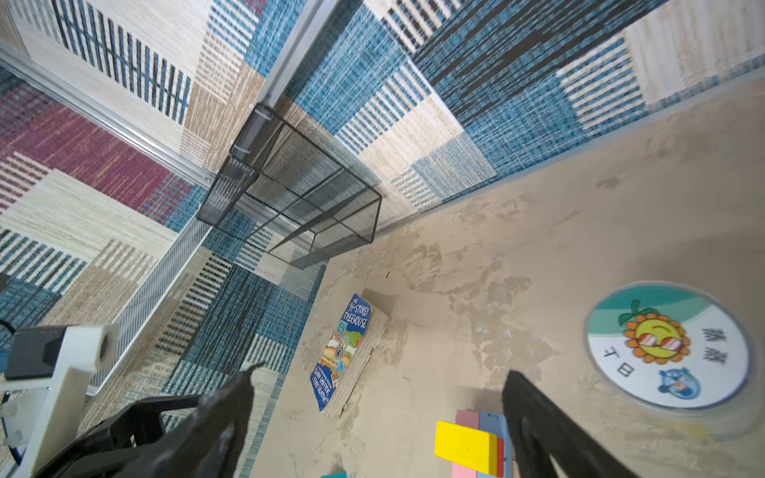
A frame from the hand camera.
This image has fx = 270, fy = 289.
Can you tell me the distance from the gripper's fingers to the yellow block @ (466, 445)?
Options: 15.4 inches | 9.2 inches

9.2 inches

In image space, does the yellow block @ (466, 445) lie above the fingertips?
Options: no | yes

no

